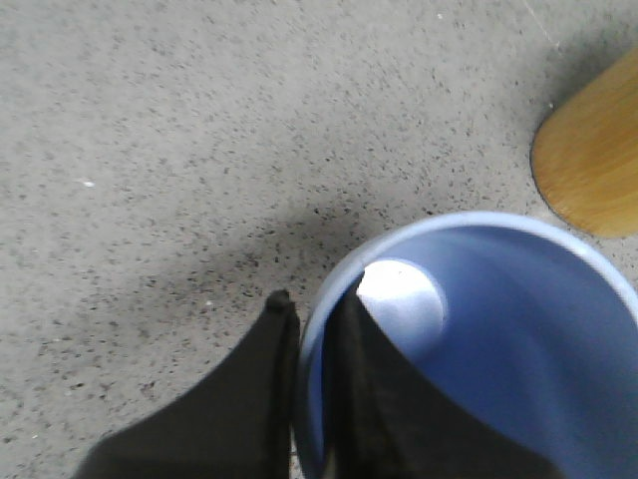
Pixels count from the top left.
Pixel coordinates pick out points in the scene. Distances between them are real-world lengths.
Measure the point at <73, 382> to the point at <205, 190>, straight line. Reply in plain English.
A string stretched from the point at <73, 382> to the point at <205, 190> would measure 0.111 meters.
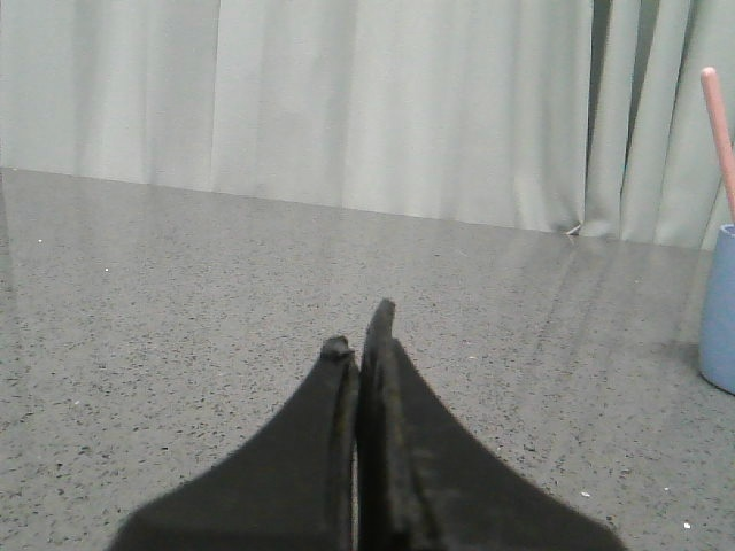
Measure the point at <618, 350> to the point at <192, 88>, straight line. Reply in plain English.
A string stretched from the point at <618, 350> to the point at <192, 88> would measure 0.608 meters.
